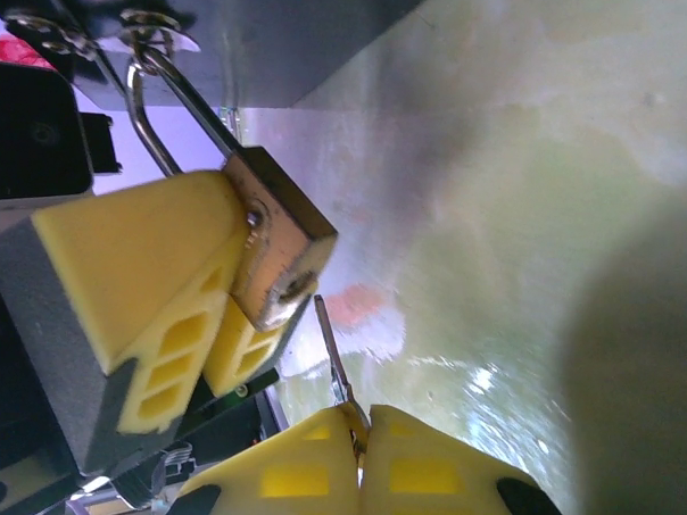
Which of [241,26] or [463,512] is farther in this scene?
[241,26]

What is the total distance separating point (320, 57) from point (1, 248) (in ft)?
0.322

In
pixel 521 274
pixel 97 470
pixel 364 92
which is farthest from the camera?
pixel 364 92

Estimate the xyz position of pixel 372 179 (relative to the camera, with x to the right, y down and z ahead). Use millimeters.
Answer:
(9, -23, 131)

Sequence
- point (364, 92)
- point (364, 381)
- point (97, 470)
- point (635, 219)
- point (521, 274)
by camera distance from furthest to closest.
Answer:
1. point (364, 381)
2. point (364, 92)
3. point (97, 470)
4. point (521, 274)
5. point (635, 219)

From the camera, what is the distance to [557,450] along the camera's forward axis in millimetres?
69

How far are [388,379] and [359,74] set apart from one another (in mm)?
92

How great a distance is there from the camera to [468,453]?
0.231ft

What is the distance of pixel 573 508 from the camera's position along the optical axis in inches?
2.65

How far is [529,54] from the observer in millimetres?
68

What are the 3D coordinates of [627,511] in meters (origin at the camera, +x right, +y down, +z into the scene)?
(0.038, 0.034, 0.058)

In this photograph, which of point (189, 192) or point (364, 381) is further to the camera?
point (364, 381)

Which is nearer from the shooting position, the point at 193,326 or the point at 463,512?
the point at 463,512

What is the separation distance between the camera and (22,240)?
87mm

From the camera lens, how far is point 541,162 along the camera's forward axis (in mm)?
67

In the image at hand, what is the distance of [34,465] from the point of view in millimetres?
112

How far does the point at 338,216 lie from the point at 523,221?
3.82 inches

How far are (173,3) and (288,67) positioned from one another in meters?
0.056

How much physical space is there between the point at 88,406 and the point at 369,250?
0.084 m

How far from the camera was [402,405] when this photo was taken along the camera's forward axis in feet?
0.410

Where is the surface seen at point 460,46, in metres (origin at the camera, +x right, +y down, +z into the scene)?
(0.022, -0.041, 0.084)

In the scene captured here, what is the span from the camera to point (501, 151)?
7.6 cm

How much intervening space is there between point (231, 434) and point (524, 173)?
396 mm
